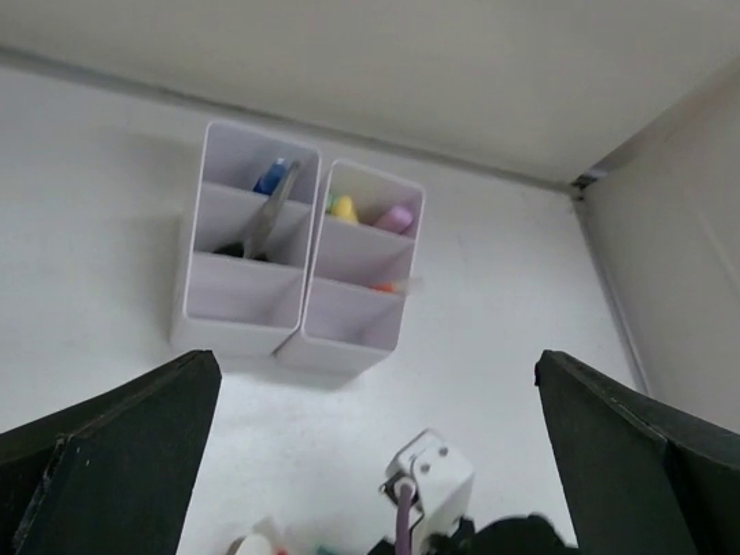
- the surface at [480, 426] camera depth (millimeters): 584
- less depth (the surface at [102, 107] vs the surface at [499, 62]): surface at [102, 107]
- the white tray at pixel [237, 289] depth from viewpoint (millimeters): 470
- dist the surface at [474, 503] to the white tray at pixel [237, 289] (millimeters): 321
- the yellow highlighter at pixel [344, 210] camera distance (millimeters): 477
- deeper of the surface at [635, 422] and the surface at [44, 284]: surface at [44, 284]
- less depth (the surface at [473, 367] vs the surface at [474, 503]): surface at [474, 503]
